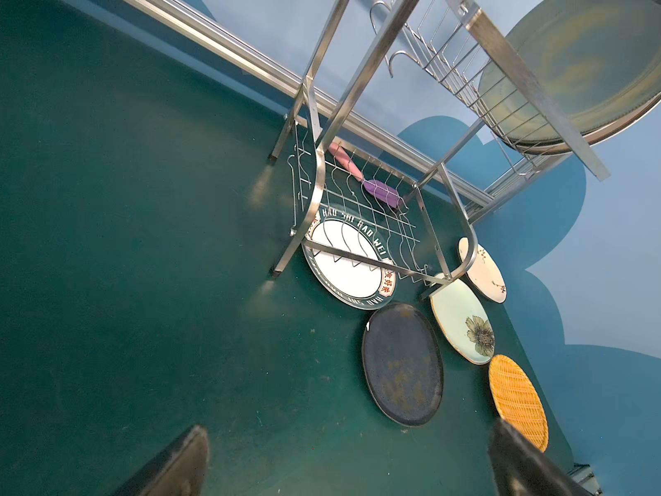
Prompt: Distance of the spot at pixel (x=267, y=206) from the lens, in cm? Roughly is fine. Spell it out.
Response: Forty-six centimetres

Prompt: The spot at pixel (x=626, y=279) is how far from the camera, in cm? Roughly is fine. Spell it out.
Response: Sixty centimetres

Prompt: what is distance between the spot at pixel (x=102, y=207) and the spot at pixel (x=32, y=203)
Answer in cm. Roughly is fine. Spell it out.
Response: Five centimetres

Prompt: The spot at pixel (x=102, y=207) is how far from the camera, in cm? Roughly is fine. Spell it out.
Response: Thirty-three centimetres

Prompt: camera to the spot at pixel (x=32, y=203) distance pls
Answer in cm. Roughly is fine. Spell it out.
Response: Thirty centimetres

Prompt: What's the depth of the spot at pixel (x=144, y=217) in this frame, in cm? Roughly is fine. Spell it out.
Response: Thirty-five centimetres

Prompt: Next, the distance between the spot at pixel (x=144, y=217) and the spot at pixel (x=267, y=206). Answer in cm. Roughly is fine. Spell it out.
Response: Sixteen centimetres

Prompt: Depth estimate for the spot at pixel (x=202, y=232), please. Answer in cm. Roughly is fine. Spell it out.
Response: Thirty-eight centimetres

